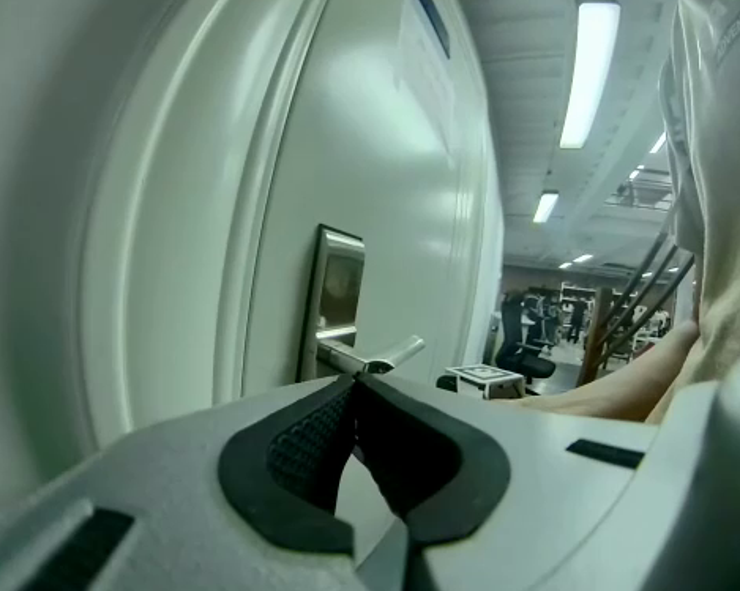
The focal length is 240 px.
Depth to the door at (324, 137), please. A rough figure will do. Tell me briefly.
The camera is separated from the door at (324, 137) by 19 cm.
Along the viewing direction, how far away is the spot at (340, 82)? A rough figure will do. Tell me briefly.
Seen from the camera, the spot at (340, 82) lies at a depth of 19 cm.
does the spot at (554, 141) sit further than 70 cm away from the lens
yes
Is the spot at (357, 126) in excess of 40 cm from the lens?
no
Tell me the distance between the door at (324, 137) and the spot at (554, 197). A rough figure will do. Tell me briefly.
Taking depth into account, the door at (324, 137) and the spot at (554, 197) are 333 cm apart.
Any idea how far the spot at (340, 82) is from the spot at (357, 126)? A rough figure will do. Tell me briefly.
The spot at (340, 82) and the spot at (357, 126) sit about 5 cm from each other.
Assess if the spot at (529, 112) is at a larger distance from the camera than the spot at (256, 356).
yes
